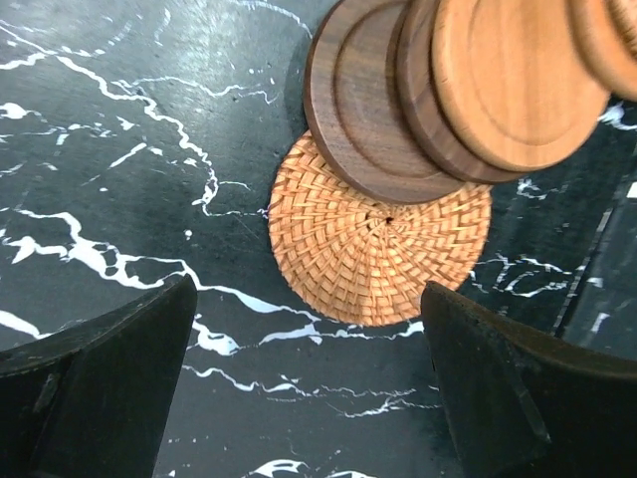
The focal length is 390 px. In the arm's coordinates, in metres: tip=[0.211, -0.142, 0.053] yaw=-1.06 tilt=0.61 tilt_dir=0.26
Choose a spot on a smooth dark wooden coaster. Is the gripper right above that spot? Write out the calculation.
Smooth dark wooden coaster: at (359, 128)
Where the gripper would land: (295, 263)
Error right in the picture ≈ 0.024 m
Error up in the picture ≈ 0.060 m
Picture right, in the arm's axes = (cos(yaw), sin(yaw)) = (cos(-1.06), sin(-1.06)) = (0.489, -0.872)
Picture up, in the arm's axes = (-sin(yaw), cos(yaw)) = (0.872, 0.489)
Move = error right * picture right + error up * picture up = 0.024 * (0.489, -0.872) + 0.060 * (0.872, 0.489) = (0.064, 0.008) m
New position = tip + move = (0.211, -0.142) + (0.064, 0.008) = (0.275, -0.134) m
Distance to move = sqrt(0.064^2 + 0.008^2) = 0.064 m
Lined up (within 0.02 m)? 0.064 >= 0.02, so no
